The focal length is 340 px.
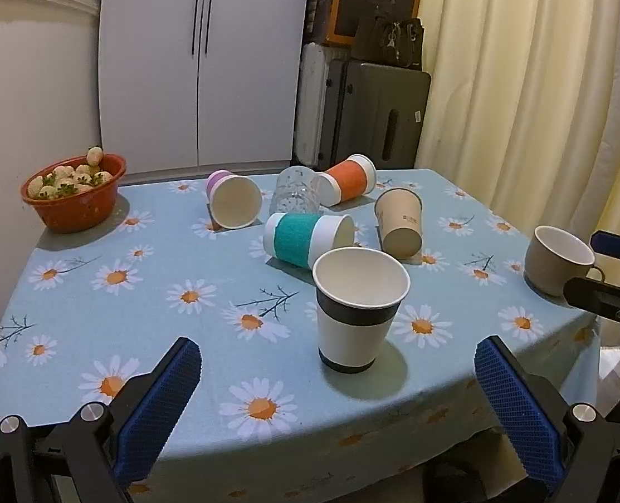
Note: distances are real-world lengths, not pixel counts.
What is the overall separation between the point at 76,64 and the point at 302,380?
149.7 centimetres

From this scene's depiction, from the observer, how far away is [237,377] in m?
0.275

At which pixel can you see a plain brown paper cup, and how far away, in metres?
(399, 222), 0.422 metres

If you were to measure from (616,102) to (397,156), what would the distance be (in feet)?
3.144

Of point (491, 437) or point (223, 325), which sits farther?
point (491, 437)

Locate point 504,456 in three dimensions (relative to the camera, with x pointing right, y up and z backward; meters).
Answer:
(0.417, -0.459, -0.568)

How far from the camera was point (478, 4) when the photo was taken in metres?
0.969

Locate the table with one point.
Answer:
(77,319)

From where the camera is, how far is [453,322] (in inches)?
13.69

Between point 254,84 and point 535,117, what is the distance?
4.190ft

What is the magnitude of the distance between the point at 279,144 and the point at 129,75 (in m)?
0.889

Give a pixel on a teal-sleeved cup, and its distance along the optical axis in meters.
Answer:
(308,239), 0.370 meters

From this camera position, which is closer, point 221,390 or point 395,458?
point 221,390

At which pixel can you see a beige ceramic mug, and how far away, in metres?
(559, 260), 0.350 metres

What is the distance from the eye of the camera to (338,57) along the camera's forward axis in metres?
1.363

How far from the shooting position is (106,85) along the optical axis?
4.248 ft

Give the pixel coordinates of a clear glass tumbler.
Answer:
(296, 192)

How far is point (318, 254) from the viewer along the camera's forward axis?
1.193ft

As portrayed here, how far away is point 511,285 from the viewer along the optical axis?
0.409 meters

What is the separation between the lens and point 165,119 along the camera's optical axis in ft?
4.933

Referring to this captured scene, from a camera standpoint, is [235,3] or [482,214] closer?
[482,214]

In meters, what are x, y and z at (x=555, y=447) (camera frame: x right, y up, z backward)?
(0.056, -0.047, -0.055)

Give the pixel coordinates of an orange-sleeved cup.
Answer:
(347, 180)
